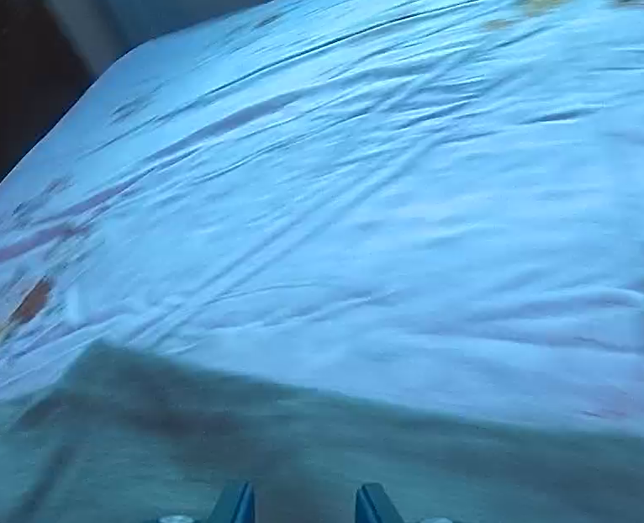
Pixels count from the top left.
Seen from the camera, which is farther off, the spot at (x=0, y=24) or the spot at (x=535, y=390)?
The spot at (x=0, y=24).
How far is the spot at (x=504, y=324) from where the picture was taken?
271 millimetres.
Can you see whether the spot at (x=623, y=310) or the spot at (x=498, y=126) is farther from the camera?
The spot at (x=498, y=126).
